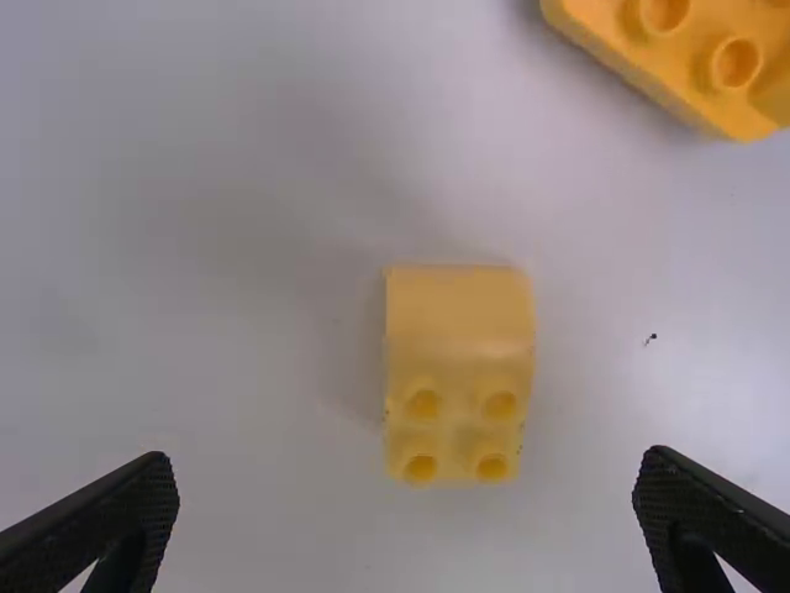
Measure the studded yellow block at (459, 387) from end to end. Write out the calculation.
True span ~ 4.9 cm
Opposite edges: (459, 266), (459, 482)
Span in the image = 482 - 266 = 216 px
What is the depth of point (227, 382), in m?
0.120
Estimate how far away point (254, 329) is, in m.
0.115
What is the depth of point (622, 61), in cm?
8.4
